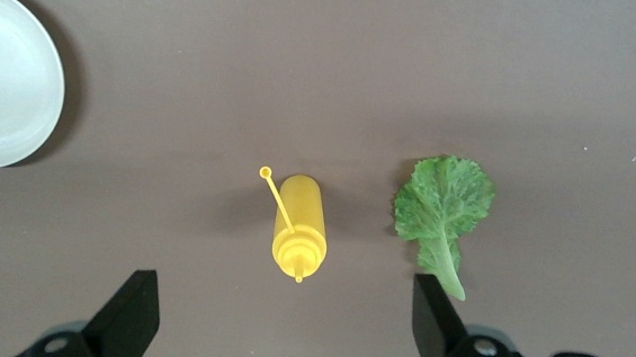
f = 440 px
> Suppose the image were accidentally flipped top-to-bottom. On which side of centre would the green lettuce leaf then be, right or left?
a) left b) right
b
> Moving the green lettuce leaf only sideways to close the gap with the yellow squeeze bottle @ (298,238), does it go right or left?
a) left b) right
a
